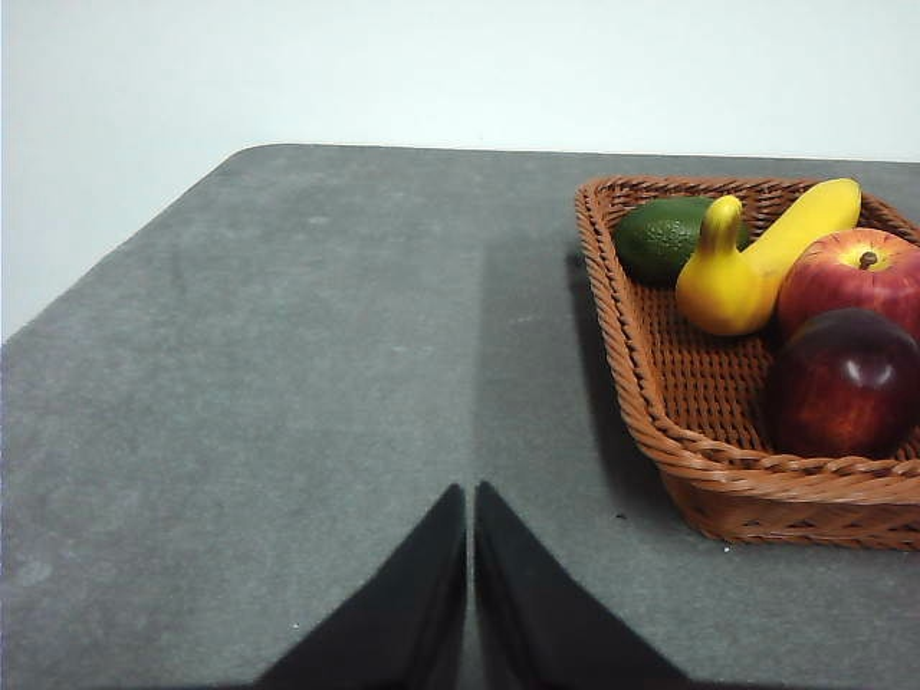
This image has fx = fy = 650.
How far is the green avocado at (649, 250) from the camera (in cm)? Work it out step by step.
Real size ≈ 5.6 cm
Edge pixels: (638, 281), (670, 197)
Apparent size = √((670 − 638)² + (281 − 197)²) = 90 px
Distance = focal length × real size / apparent size = 650 × 5.6 / 90 = 40.4 cm
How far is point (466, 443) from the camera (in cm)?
31.0
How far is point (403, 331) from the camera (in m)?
0.393
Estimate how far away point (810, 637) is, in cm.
22.9
